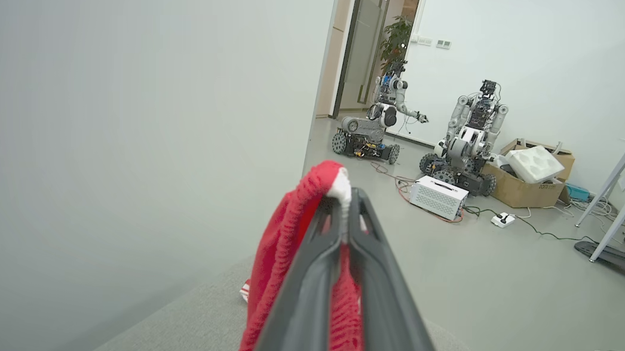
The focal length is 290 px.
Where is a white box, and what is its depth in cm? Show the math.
Location: (437, 196)
Endpoints: (412, 185), (460, 206)
Span in the image = √((460 − 412)² + (206 − 185)²) = 52 px
Actual span ≈ 36.0 cm
Depth = focal length × actual span ÷ span in the image = 290 × 36.0 ÷ 52 = 200.8 cm
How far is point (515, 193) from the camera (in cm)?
267.0
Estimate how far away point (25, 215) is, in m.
0.463
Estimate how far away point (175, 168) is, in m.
0.691
